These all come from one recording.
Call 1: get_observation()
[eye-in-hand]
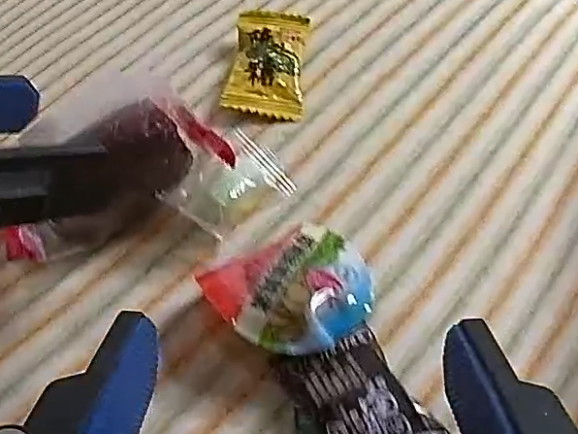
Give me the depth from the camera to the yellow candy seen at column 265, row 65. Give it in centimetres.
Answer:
20.9 centimeters from the camera.
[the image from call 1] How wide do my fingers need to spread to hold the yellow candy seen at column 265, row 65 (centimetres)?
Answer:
About 2.6 centimeters.
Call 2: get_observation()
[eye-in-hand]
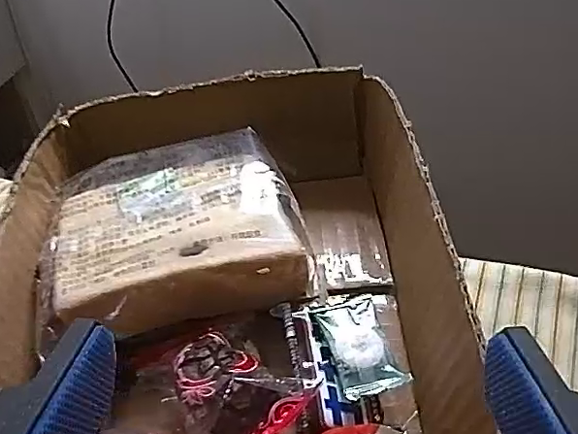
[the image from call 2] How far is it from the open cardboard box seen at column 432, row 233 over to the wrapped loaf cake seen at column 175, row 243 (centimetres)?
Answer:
About 9.9 centimeters, straight-line.
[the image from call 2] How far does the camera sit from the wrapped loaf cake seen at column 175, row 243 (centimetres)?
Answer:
Maybe 23.2 centimeters.
